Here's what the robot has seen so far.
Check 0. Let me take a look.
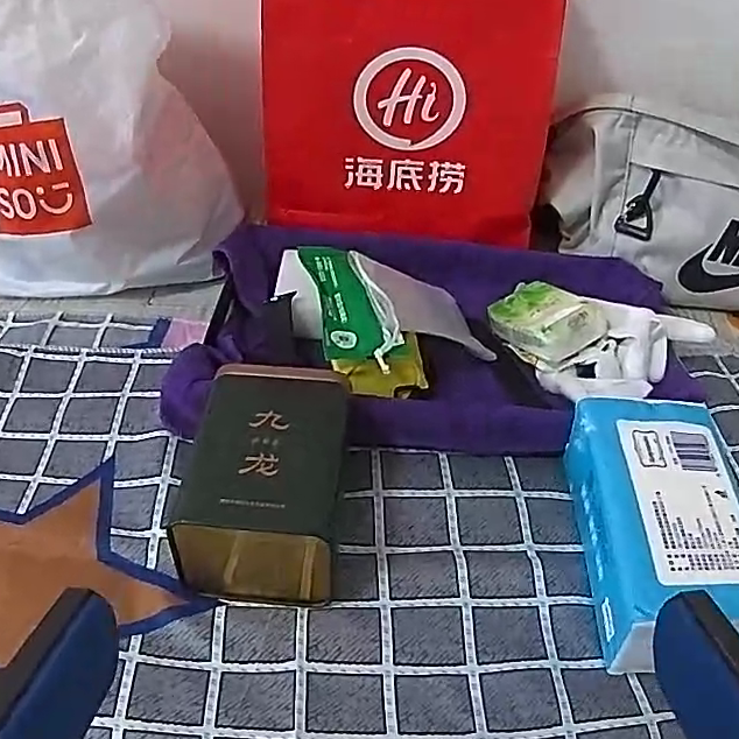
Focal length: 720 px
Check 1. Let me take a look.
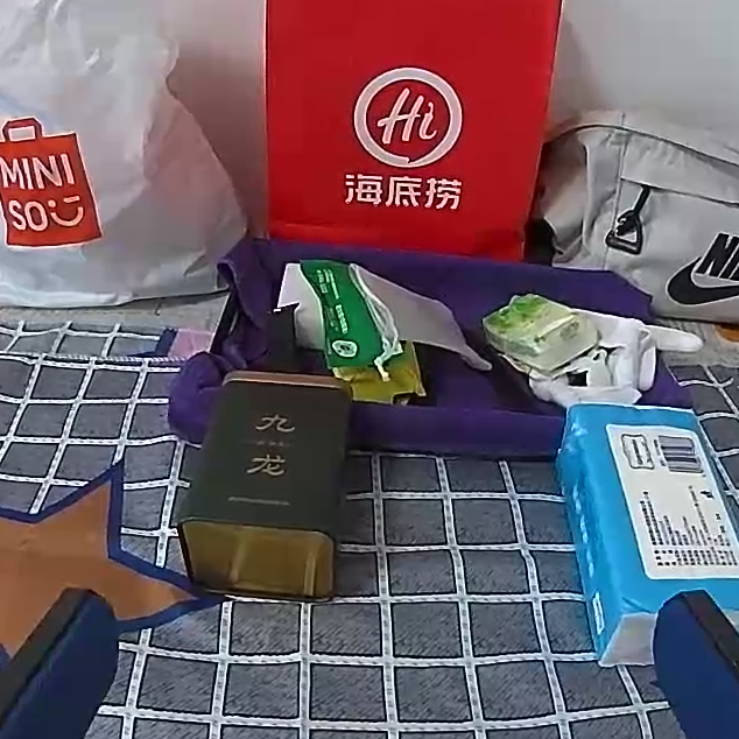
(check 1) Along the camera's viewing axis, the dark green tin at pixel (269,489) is 0.360m out.
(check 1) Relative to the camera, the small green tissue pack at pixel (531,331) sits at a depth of 0.526m.
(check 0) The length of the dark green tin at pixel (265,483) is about 0.133m.
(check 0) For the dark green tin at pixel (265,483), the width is 0.080m.
